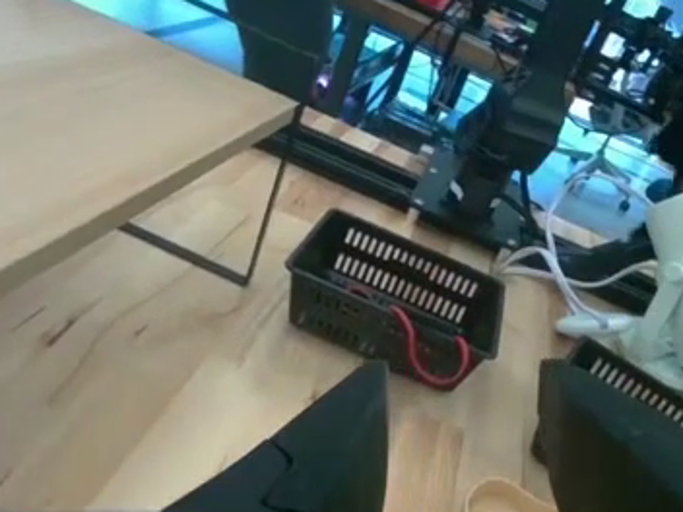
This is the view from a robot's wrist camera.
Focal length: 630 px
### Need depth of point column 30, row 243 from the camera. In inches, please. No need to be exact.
9 inches.

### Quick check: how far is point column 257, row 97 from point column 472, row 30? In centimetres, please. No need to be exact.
161 centimetres.

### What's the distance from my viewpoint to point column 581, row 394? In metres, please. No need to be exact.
0.09 metres.

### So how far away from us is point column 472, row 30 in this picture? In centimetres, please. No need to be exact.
184 centimetres.

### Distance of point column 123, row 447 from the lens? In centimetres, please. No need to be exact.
34 centimetres.

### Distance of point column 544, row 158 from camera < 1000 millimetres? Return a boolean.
True

